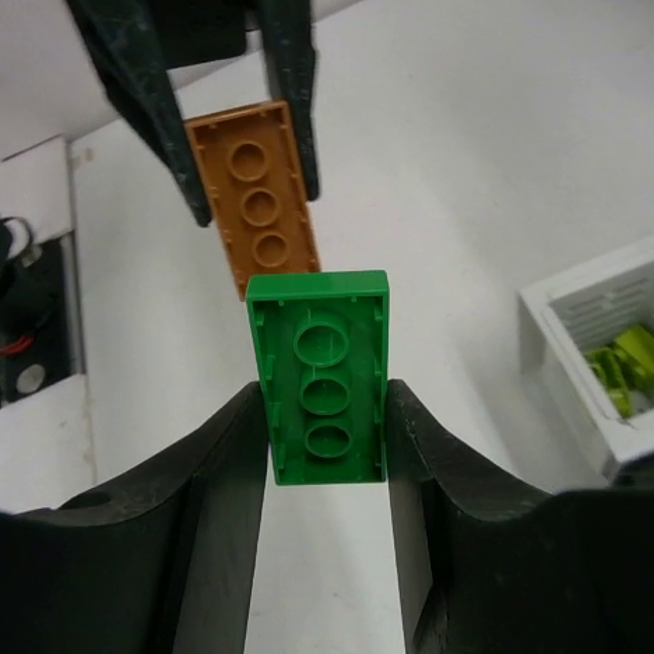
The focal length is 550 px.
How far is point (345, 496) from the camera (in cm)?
41.2
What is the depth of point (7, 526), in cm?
4.0
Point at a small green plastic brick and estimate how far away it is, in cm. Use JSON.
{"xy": [322, 322], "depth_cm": 12.5}
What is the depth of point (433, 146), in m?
0.558
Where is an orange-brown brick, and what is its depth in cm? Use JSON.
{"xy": [243, 147], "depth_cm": 17.6}
